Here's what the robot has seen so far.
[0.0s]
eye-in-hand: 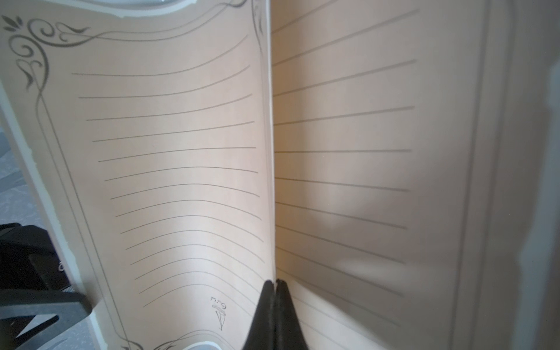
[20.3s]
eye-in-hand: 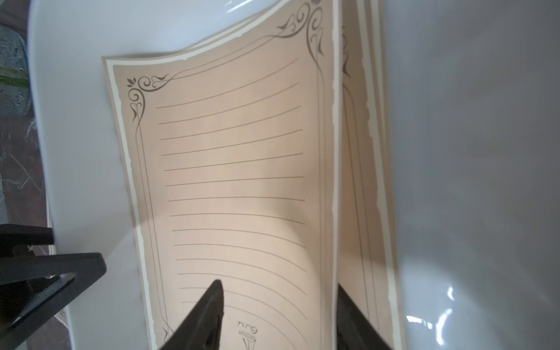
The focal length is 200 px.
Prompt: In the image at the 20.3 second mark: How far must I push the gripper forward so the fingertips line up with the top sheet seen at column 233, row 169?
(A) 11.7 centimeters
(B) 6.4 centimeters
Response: (B)

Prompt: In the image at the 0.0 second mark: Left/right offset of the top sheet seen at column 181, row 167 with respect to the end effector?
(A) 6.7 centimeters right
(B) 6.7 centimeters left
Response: (B)

